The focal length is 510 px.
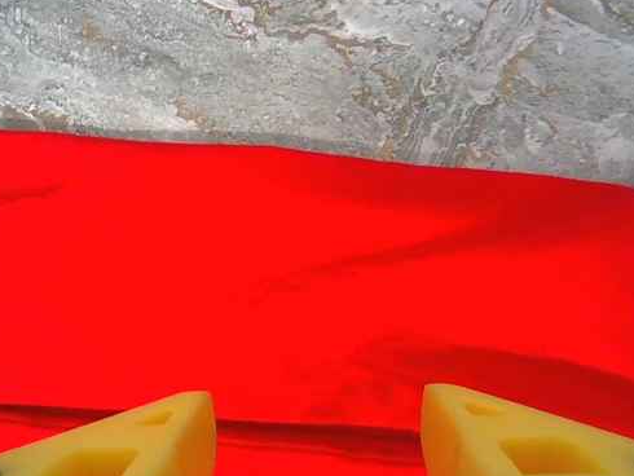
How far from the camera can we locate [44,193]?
7.33 inches

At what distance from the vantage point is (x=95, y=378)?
18.4 centimetres

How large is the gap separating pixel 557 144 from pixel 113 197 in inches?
6.53

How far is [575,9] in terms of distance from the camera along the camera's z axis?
0.609 ft

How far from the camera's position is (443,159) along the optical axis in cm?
18.8

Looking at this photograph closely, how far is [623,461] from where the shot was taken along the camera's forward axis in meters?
0.065

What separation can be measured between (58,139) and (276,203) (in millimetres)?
90

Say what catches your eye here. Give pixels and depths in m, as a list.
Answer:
- red cloth (285,285): 0.180 m

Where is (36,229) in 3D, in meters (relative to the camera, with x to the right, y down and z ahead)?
(-0.104, -0.003, 0.185)

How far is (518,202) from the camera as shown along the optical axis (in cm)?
18.3

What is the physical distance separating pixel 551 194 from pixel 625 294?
0.043 metres

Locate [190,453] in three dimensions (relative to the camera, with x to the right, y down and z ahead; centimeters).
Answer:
(-2.0, 3.4, 8.0)

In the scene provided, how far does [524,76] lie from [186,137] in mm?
129

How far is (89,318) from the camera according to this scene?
0.183 metres

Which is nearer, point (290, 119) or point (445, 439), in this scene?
point (445, 439)

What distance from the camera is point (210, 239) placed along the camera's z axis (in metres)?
0.182
